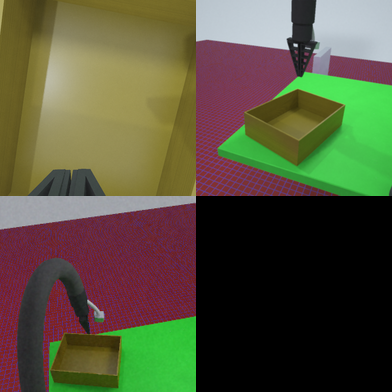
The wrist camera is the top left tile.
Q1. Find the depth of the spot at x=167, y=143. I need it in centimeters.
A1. It's about 27 cm away.

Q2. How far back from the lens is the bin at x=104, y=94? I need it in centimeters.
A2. The bin at x=104, y=94 sits about 26 cm away.

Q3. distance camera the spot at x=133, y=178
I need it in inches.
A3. About 11 in.

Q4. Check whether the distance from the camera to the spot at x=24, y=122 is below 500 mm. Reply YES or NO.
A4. YES

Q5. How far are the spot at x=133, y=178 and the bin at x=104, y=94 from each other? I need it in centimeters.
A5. The distance is about 12 cm.

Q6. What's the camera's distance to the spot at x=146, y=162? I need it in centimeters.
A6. Somewhere near 27 cm.

